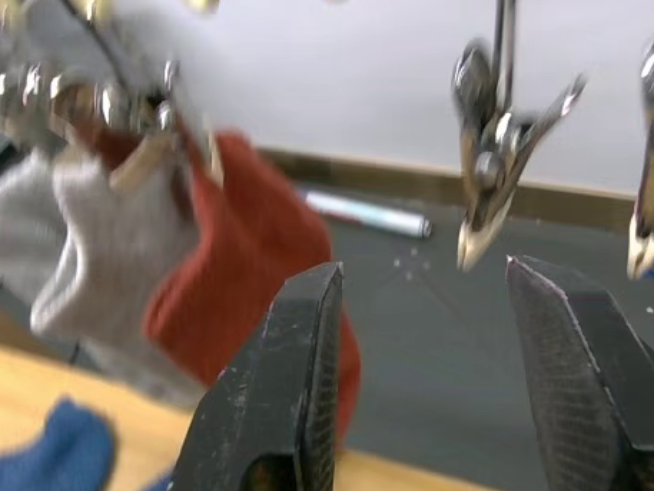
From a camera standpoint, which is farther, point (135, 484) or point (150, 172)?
point (135, 484)

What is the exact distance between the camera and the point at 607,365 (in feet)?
0.21

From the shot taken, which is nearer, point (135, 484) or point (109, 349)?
point (109, 349)

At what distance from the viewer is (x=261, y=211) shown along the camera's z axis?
0.22 m

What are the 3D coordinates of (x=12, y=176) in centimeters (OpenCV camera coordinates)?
(-12.3, -2.7, 22.7)

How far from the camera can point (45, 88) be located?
185 millimetres

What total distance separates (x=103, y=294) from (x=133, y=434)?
0.14m

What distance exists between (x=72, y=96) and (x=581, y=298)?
0.556 ft

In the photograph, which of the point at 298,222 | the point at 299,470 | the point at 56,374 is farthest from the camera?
the point at 56,374

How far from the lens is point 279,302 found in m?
0.08

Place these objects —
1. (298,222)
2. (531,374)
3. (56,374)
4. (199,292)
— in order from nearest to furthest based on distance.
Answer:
(531,374) → (199,292) → (298,222) → (56,374)

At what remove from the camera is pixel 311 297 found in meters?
0.08

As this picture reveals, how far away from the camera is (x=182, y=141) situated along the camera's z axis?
0.624 ft

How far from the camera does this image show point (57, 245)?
0.24 m

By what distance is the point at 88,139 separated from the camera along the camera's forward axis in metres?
0.19

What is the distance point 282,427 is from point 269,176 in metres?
0.17

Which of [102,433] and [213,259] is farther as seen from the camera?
[102,433]

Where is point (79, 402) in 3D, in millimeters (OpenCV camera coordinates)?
(-152, 96, 361)

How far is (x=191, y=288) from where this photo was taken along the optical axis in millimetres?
193

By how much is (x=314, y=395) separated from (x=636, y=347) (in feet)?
0.13

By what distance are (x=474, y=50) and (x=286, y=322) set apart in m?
0.10

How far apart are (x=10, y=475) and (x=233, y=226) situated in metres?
0.24

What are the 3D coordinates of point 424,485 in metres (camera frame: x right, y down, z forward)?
(0.048, 0.118, 0.279)
